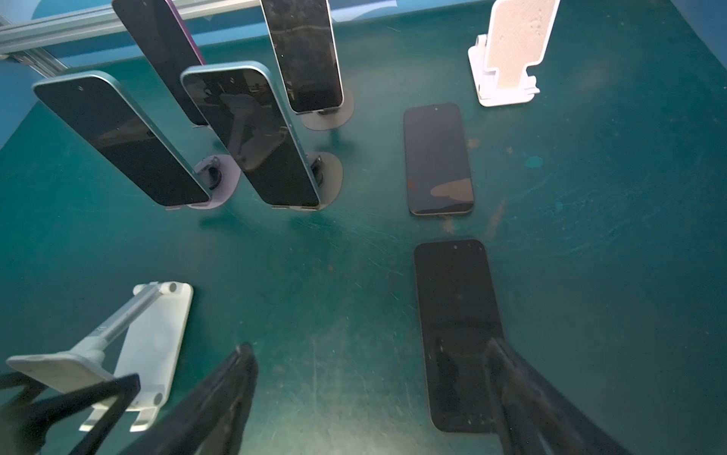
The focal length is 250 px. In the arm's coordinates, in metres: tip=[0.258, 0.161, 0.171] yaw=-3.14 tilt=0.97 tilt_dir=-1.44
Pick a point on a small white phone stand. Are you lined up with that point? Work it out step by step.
Small white phone stand: at (511, 48)
Spot straight below the gripper: (393, 354)
Error right in the image ≈ 0.154 m
Error up in the image ≈ 0.286 m
Image right, in the arm's axes = (cos(yaw), sin(yaw)) = (cos(-3.14), sin(-3.14)) = (-1.000, -0.002)
Image up, in the arm's axes = (-sin(yaw), cos(yaw)) = (0.002, -1.000)
Move = error right × image right + error up × image up = 0.154 × (-1.000, -0.002) + 0.286 × (0.002, -1.000) = (-0.153, -0.286) m
Goal = tip + move = (0.258, 0.161) + (-0.153, -0.286) = (0.105, -0.125) m
Distance to move = √((-0.153)² + (-0.286)²) = 0.324 m
Lined up (within 0.02 m)? 0.324 ≥ 0.02, so no
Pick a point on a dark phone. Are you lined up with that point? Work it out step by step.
Dark phone: at (152, 21)
Spot straight below the gripper: (393, 354)
Error right in the image ≈ -0.238 m
Error up in the image ≈ 0.302 m
Image right, in the arm's axes = (cos(yaw), sin(yaw)) = (cos(-3.14), sin(-3.14)) = (-1.000, -0.002)
Image up, in the arm's axes = (-sin(yaw), cos(yaw)) = (0.002, -1.000)
Move = error right × image right + error up × image up = -0.238 × (-1.000, -0.002) + 0.302 × (0.002, -1.000) = (0.239, -0.302) m
Goal = tip + move = (0.258, 0.161) + (0.239, -0.302) = (0.497, -0.141) m
Distance to move = √(0.239² + (-0.302)²) = 0.385 m
Lined up (within 0.02 m)? 0.385 ≥ 0.02, so no
